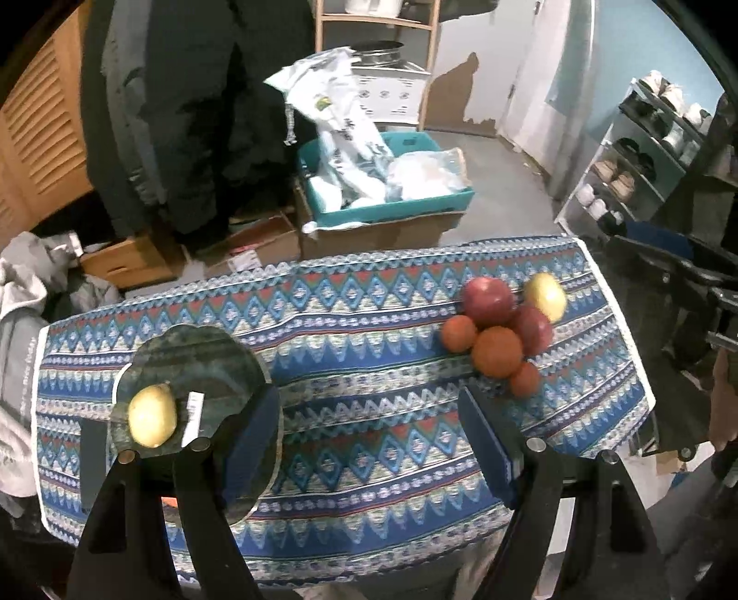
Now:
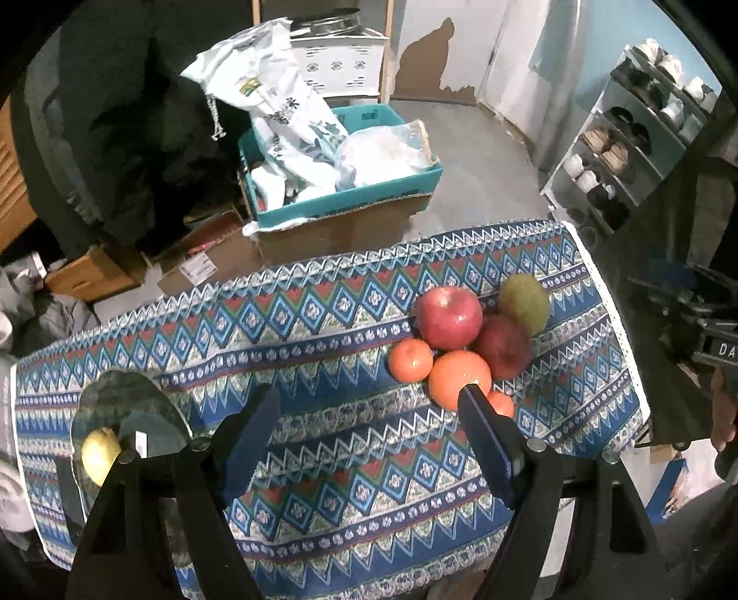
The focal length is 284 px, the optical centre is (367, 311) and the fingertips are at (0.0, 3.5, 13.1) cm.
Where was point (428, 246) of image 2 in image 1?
[468, 248]
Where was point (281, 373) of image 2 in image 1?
[351, 337]
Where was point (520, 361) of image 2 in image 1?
[544, 342]
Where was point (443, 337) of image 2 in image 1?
[484, 315]
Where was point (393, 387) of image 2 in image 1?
[444, 356]
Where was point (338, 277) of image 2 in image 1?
[399, 265]
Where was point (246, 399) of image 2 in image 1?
[320, 356]
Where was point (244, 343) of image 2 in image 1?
[321, 310]
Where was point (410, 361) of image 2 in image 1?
[458, 333]
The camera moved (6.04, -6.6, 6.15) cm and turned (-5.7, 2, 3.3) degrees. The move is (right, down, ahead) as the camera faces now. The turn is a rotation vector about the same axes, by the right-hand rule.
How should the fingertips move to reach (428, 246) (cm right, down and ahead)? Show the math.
Same point in image 1: (468, 248)
Lens distortion: too large to triangulate
Depth by eye ~ 35.2 cm
Right of the camera ~ 7.9 cm
Down from the camera ~ -8.3 cm
Offset = (right, down, depth) - fingertips = (7.9, -8.3, 35.2) - (0.0, 3.5, 13.1) = (7.9, -11.8, 22.1) cm
Between the fingers? no
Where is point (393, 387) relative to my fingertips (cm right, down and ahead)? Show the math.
Same point in image 1: (444, 356)
Lens distortion: small
With the camera's turn undone = (444, 356) rotated by (5.7, -2, -3.3) degrees = (434, 323)
Parallax in y = 323 - 387 = -64 px
Pixels from centre = 323 - 311 = 12 px
Depth = (focal length * move down - pixels from centre * move ahead) / parallax = (284 * (-6.6) - 12 * 6.15) / (-64) = (-1874.4 - 73.8) / (-64) = -1948.2 / (-64) = 30.4 cm
Right of the camera ~ 2.9 cm
Down from the camera ~ 8.4 cm
Offset = (right, down, depth) - fingertips = (2.9, 8.4, 30.4) - (0.0, 3.5, 13.1) = (2.9, 4.9, 17.3) cm
Between the fingers? no
